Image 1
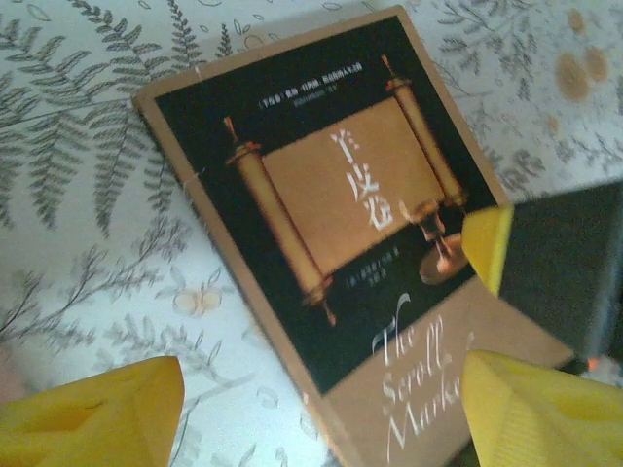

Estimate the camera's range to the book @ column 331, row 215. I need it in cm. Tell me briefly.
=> Somewhere near 17.1 cm.
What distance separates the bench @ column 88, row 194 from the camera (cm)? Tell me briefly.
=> It's 14.6 cm away.
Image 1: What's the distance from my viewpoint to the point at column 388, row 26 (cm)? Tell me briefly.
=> Close to 19.5 cm.
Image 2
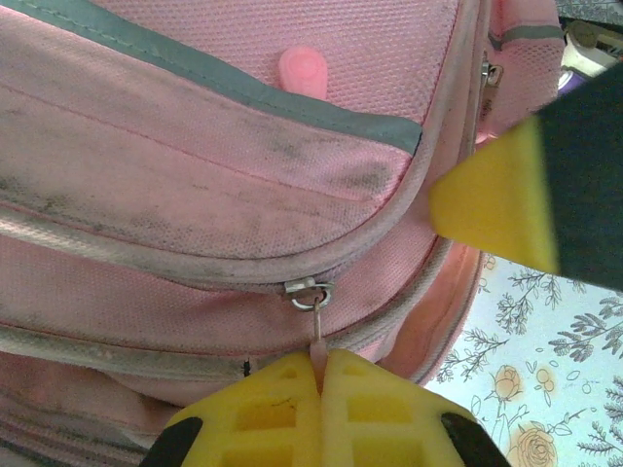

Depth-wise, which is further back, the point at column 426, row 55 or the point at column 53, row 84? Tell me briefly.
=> The point at column 426, row 55 is farther.
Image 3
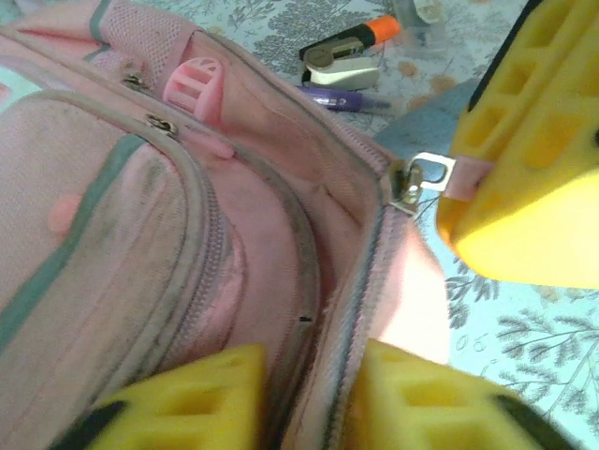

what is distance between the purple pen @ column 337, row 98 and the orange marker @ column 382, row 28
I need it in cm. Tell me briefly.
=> Just about 10.7 cm.
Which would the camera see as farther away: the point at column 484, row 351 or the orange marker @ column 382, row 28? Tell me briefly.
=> My answer is the orange marker @ column 382, row 28.
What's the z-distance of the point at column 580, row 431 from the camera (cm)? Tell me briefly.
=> 21.2 cm.
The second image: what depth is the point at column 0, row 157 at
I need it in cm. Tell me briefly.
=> 7.6 cm, roughly.
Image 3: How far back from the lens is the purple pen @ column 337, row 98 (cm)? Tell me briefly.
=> About 31.1 cm.
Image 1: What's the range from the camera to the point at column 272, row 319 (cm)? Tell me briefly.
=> Roughly 15.6 cm from the viewpoint.
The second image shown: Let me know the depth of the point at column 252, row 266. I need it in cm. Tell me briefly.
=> Somewhere near 8.2 cm.
